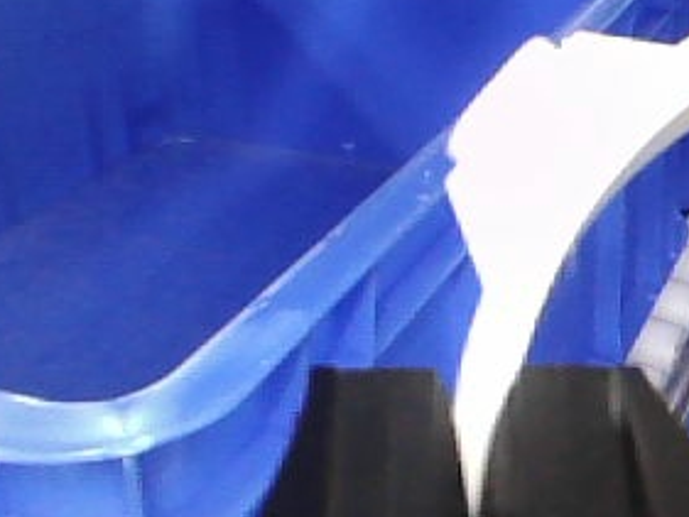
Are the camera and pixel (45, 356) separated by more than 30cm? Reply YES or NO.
YES.
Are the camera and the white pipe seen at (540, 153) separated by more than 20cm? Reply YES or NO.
NO.
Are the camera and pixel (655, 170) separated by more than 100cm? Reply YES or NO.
NO.
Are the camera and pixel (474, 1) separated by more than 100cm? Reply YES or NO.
NO.
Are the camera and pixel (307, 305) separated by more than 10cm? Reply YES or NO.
YES.
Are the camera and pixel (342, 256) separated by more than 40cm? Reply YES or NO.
NO.
